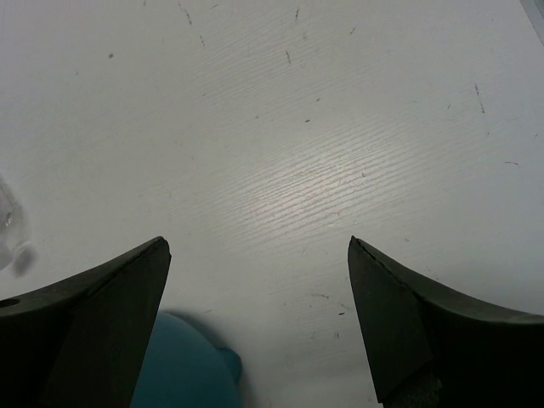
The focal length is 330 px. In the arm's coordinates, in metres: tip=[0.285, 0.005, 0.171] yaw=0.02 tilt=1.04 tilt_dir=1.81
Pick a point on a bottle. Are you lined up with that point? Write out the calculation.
Bottle: pixel (15, 250)
Where the gripper would land, going straight down: (326, 247)
Error right in the picture: about -0.407 m
Error up in the picture: about -0.008 m
Picture right, in the arm's axes = (cos(yaw), sin(yaw)) = (cos(0.02), sin(0.02)) = (1.000, 0.020)
Picture up, in the arm's axes = (-sin(yaw), cos(yaw)) = (-0.020, 1.000)
Move = error right * picture right + error up * picture up = -0.407 * (1.000, 0.020) + (-0.008) * (-0.020, 1.000) = (-0.407, -0.016) m
New position = tip + move = (0.285, 0.005) + (-0.407, -0.016) = (-0.122, -0.011) m
Length of the move = sqrt((-0.407)^2 + (-0.016)^2) = 0.407 m
Lined up (within 0.02 m)? 0.407 >= 0.02, so no
